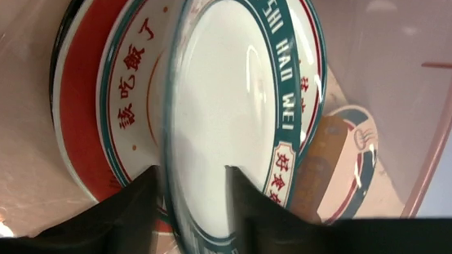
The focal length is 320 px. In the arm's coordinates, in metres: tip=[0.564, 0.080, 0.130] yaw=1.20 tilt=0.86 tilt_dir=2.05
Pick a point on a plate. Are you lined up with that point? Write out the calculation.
Plate: at (233, 113)
Going straight down, the gripper lands at: (141, 144)
Gap right in the image ≈ 0.046 m
Gap up in the image ≈ 0.018 m
Image right, in the arm's axes = (cos(yaw), sin(yaw)) = (cos(1.20), sin(1.20)) = (0.362, 0.932)
Image up, in the arm's axes = (-sin(yaw), cos(yaw)) = (-0.932, 0.362)
Move = gap right × image right + gap up × image up = 0.046 × (0.362, 0.932) + 0.018 × (-0.932, 0.362) = (0.000, 0.049) m
Target = tip + move = (0.564, 0.080) + (0.000, 0.049) = (0.564, 0.129) m
Distance to move = √(0.000² + 0.049²) = 0.049 m
Lined up (within 0.02 m)? 0.049 ≥ 0.02, so no
